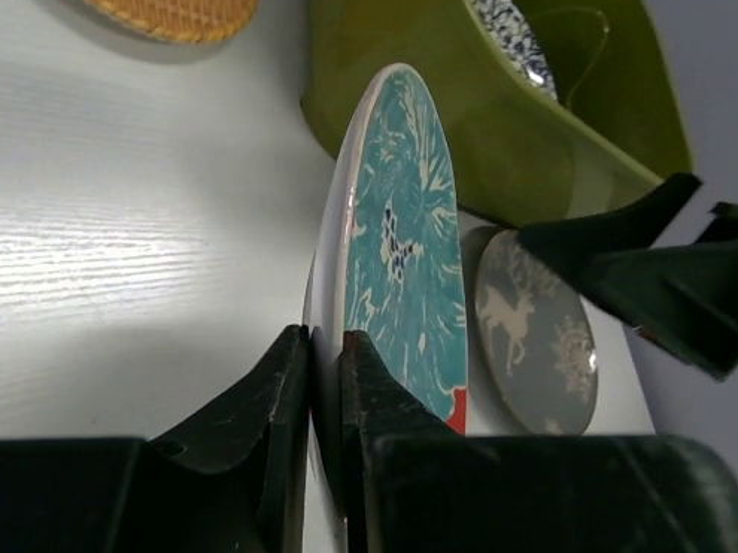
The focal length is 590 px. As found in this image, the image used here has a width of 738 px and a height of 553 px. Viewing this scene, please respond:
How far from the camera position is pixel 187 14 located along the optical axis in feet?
1.23

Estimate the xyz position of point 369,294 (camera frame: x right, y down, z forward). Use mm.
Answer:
(0, 6, 193)

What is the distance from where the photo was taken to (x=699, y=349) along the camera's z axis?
10.78 inches

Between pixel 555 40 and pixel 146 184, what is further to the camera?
pixel 555 40

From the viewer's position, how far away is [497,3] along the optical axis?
0.55 metres

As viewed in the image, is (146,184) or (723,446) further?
(723,446)

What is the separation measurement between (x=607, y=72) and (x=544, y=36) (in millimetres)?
84

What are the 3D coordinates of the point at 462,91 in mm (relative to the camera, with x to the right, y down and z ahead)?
(59, -117, 371)

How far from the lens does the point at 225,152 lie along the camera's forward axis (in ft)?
1.26

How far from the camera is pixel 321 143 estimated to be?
1.477 feet

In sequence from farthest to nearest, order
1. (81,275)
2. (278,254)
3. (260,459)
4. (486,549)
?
(278,254), (81,275), (260,459), (486,549)

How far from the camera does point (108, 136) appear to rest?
32.5 cm

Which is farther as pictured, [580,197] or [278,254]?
[580,197]

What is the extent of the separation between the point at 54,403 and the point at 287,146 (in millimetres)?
236

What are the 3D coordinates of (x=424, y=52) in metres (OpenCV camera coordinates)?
(0.035, -0.141, 0.368)

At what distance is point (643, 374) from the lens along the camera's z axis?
76.5 centimetres

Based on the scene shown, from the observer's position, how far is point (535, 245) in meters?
0.35

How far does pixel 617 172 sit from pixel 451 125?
0.15 metres

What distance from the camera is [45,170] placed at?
0.30 metres

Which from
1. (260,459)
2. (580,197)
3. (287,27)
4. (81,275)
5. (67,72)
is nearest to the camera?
(260,459)

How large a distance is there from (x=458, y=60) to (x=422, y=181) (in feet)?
0.53

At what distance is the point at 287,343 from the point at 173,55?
313 millimetres
